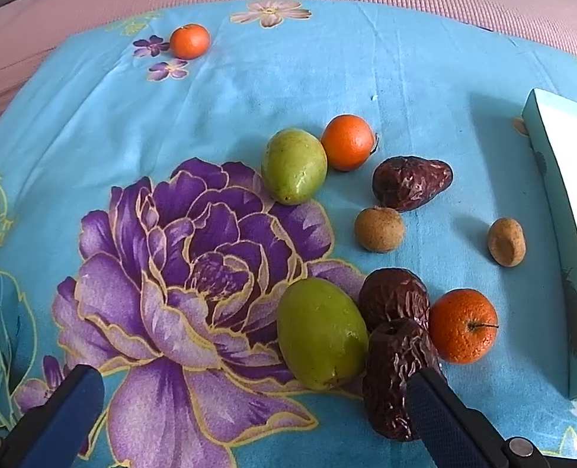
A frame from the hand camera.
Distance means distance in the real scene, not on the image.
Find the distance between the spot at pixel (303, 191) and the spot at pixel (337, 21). approx. 25.8cm
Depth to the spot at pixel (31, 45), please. approx. 48.3cm
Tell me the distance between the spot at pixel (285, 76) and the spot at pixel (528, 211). approx. 21.6cm
